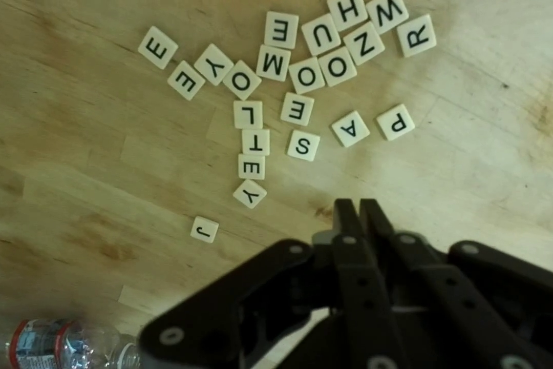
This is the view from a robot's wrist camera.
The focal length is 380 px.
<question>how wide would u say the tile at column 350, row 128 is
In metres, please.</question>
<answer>0.019 m</answer>
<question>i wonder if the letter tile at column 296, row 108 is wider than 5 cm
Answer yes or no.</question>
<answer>no</answer>
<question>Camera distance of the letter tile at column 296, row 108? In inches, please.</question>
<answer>9.5 in</answer>
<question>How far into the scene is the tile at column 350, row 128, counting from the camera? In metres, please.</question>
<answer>0.246 m</answer>
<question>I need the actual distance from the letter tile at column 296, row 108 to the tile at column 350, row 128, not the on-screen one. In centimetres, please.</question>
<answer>3.7 cm</answer>
